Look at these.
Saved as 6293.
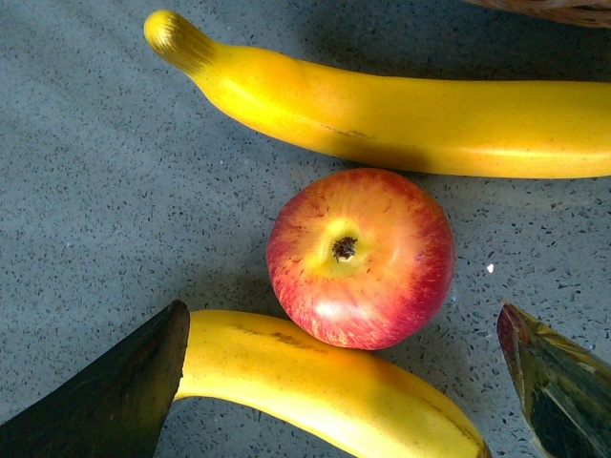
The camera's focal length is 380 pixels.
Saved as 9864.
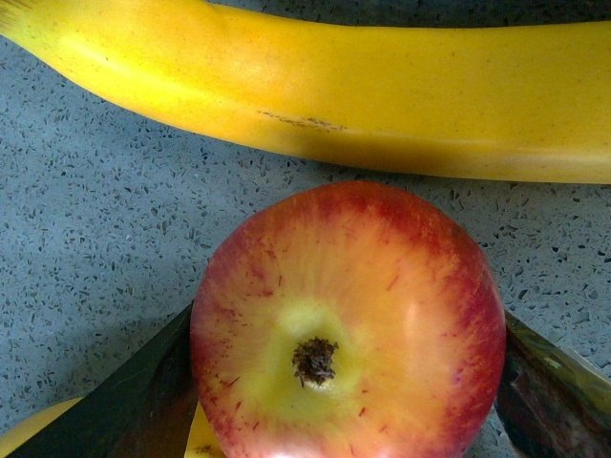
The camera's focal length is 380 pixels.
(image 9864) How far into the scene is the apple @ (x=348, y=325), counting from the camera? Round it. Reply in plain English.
It's about 7 centimeters away.

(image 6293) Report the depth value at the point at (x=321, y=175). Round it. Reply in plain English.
Somewhere near 20 centimeters.

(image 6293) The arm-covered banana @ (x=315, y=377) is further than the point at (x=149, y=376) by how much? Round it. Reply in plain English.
7 centimeters, approximately.

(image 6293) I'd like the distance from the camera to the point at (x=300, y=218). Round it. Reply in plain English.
13 centimeters, roughly.

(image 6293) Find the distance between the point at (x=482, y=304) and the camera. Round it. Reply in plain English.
Close to 17 centimeters.

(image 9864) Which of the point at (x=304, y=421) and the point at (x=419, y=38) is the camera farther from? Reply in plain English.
The point at (x=419, y=38) is further.

